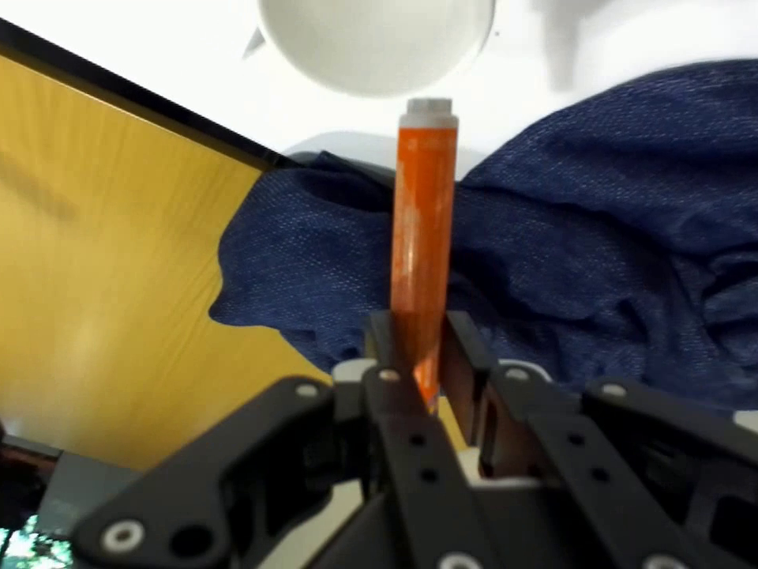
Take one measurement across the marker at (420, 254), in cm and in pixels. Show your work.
Physical span: about 1.6 cm
Endpoints: (390, 252), (449, 256)
Apparent span = sqrt((449 - 390)^2 + (256 - 252)^2) = 59 px
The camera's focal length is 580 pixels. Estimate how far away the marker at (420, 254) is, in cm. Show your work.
Depth = focal length * physical span / apparent span = 580 * 1.6 / 59 = 15.7 cm
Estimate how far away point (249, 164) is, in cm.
46.4
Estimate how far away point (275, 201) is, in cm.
41.9
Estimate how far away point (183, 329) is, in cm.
83.5
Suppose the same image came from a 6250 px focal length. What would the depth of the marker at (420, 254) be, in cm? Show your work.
Depth = focal length * physical span / apparent span = 6250 * 1.6 / 59 = 169.5 cm
